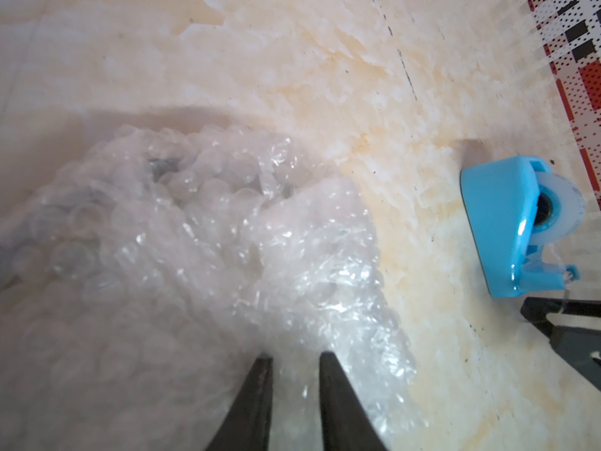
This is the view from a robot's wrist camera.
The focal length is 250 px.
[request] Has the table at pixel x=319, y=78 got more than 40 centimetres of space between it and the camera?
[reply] Nope.
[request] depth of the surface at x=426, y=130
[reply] 20.4 centimetres.
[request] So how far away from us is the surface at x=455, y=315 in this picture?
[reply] 18.2 centimetres.
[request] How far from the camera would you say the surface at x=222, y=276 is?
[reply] 8.4 centimetres.
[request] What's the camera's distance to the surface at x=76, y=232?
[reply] 6.9 centimetres.
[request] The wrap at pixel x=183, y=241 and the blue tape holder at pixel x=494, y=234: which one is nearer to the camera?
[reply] The wrap.
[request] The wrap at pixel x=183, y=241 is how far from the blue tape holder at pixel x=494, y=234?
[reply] 22.1 centimetres.
